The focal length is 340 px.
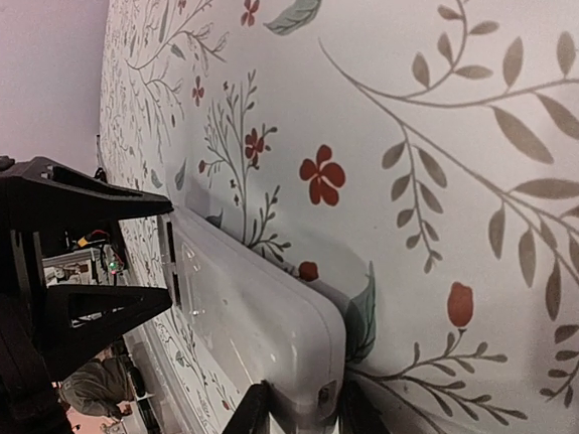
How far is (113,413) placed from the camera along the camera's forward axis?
7.355ft

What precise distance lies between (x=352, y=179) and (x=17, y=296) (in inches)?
5.44

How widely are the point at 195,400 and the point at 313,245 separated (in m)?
0.241

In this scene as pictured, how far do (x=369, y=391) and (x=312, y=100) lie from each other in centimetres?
8.2

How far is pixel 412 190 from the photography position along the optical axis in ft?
0.223

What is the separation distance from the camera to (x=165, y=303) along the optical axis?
0.174 metres

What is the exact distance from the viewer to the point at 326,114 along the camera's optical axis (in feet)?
0.280

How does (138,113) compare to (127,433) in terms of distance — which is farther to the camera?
(127,433)

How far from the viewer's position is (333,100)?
8.2cm

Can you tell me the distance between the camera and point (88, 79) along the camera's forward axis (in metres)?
0.530

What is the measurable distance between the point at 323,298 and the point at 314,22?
74 millimetres

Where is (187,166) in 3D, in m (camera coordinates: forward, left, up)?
(0.175, 0.053, 0.026)

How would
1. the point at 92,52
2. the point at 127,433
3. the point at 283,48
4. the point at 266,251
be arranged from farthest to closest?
1. the point at 127,433
2. the point at 92,52
3. the point at 266,251
4. the point at 283,48

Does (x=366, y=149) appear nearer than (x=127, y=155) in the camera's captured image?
Yes

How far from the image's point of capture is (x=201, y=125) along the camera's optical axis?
0.497ft

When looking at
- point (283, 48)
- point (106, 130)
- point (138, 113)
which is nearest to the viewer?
point (283, 48)

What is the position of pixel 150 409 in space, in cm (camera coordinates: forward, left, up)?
(69.5, 33.8, -46.1)

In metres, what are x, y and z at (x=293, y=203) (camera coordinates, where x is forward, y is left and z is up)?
(0.103, -0.001, 0.004)

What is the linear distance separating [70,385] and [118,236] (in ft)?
8.630

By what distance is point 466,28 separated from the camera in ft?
0.166

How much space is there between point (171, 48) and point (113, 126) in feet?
0.906

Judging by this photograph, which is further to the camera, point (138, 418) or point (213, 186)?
point (138, 418)

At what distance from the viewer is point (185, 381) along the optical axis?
10.83 inches
